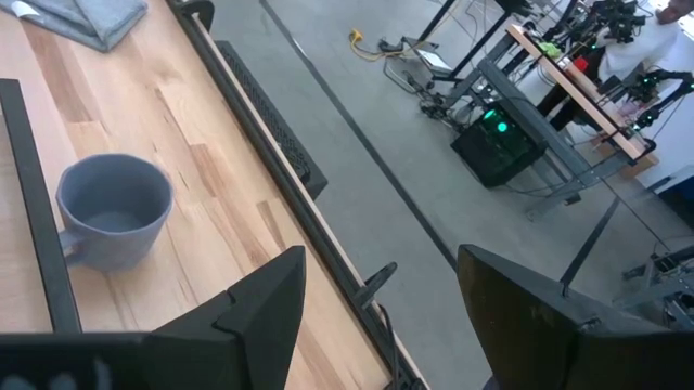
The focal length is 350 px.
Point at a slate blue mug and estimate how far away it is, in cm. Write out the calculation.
Position in the image: (114, 196)
Edge pixels: (114, 154), (114, 270)
Apparent span = 270 − 154 = 116 px
Real span ≈ 11.5 cm
Distance from the camera = focal length × real span / apparent span = 350 × 11.5 / 116 = 34.7 cm
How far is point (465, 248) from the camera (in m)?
0.101
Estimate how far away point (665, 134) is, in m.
3.927
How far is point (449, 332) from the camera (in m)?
1.665
